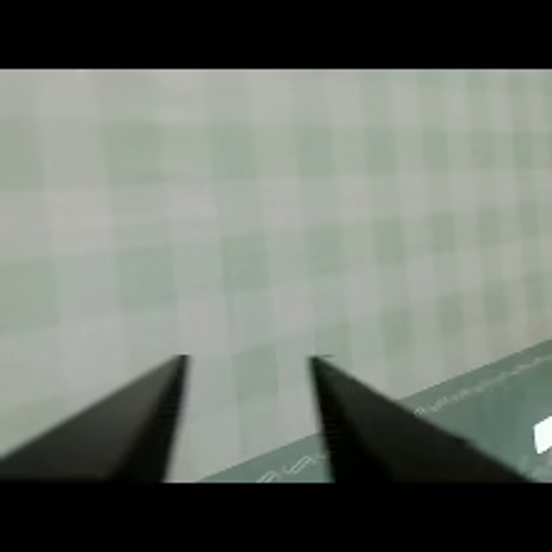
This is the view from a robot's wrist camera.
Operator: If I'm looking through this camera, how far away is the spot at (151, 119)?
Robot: Approximately 37 centimetres.
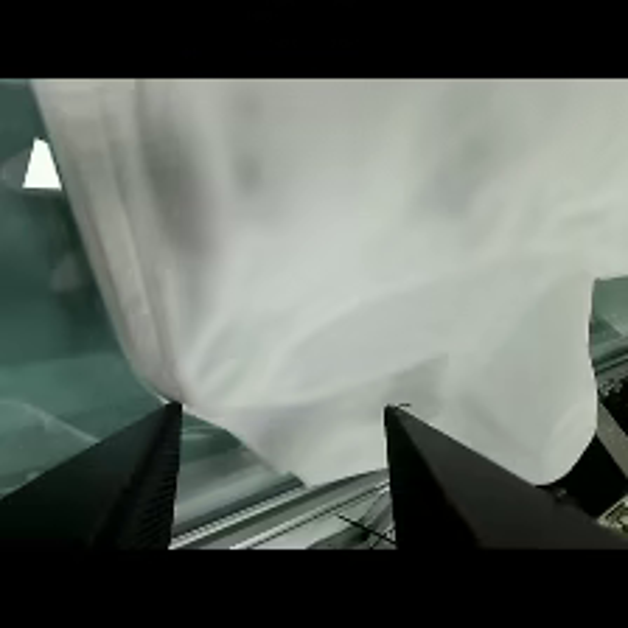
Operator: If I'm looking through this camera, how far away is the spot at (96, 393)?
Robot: Approximately 17 centimetres.
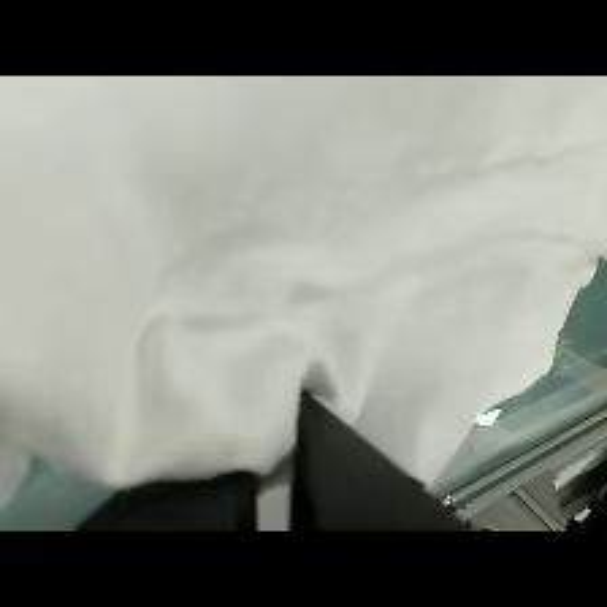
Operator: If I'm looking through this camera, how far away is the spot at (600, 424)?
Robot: Approximately 40 centimetres.
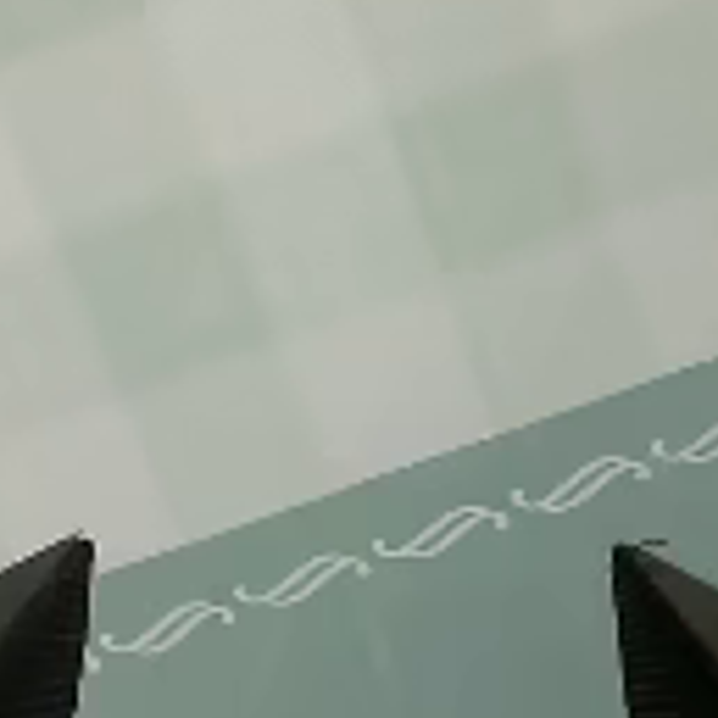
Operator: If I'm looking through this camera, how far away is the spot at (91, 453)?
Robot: Approximately 31 centimetres.
